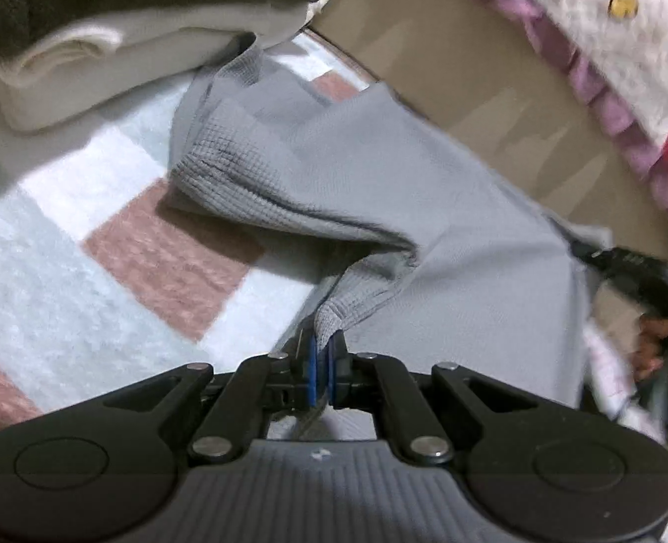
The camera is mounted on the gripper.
- the surface at column 267, row 333 distance to camera: 17.4 cm.
- the blanket seen at column 31, row 264 depth (from camera): 11.9 cm.
- range the surface at column 294, row 195 to the blanket seen at column 31, row 264: 12.7 cm.
- camera range to the surface at column 26, row 135: 13.8 cm.
- shallower of the surface at column 369, row 178 and the surface at column 447, row 378: The surface at column 447, row 378.
